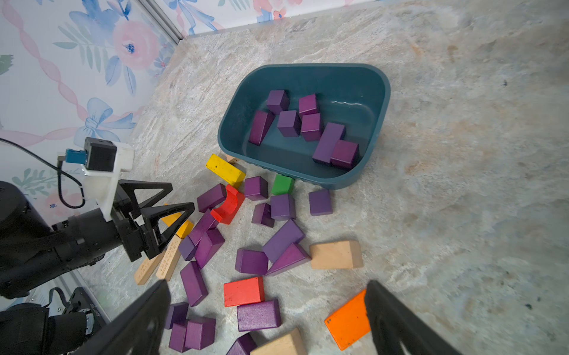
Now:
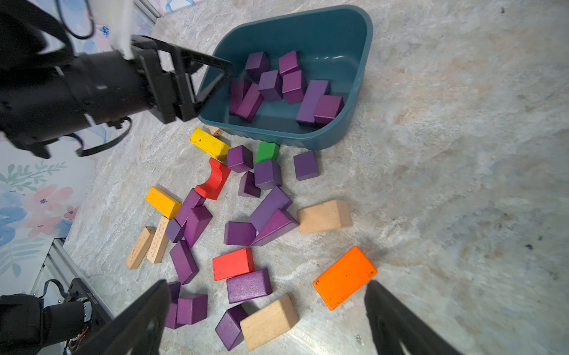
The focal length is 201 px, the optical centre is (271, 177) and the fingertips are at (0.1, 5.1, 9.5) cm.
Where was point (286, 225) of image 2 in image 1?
[300, 260]
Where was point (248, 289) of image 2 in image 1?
[258, 319]
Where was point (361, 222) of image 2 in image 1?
[371, 263]
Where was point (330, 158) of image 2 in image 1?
[343, 198]
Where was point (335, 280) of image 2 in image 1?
[346, 321]
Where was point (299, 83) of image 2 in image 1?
[317, 125]
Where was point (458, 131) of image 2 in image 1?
[464, 188]
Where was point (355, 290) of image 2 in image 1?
[365, 333]
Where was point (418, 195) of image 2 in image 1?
[426, 245]
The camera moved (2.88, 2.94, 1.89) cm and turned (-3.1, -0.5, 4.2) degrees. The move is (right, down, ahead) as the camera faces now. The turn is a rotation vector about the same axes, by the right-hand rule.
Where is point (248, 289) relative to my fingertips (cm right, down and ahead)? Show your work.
In image 1: (258, 319)
Lens distortion: small
Without the rotation = (258, 319) rotated by (3.1, 0.5, -4.2) degrees = (270, 304)
Parallax in x = 270 - 248 = 22 px
Pixels from centre = 270 - 271 = -1 px
Depth = (focal length * move right - pixels from centre * move ahead) / parallax = (201 * 2.88 - (-1) * 1.89) / 22 = (578.88 - (-1.89)) / 22 = 580.77 / 22 = 26.4 cm
Right of the camera ≈ -3.1 cm
Down from the camera ≈ 13.8 cm
Offset = (right, down, depth) - fingertips = (-3.1, 13.8, 26.4) - (0.1, 5.1, 9.5) = (-3.2, 8.7, 16.9) cm
Between the fingers? no
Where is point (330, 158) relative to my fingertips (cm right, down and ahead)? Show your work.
In image 1: (343, 198)
Lens distortion: small, but non-square pixels can throw off triangulation
Depth by eye ≈ 27.6 cm
Right of the camera ≈ 8.1 cm
Down from the camera ≈ -2.4 cm
Offset = (right, down, depth) - fingertips = (8.1, -2.4, 27.6) - (0.1, 5.1, 9.5) = (8.0, -7.5, 18.1) cm
Between the fingers? no
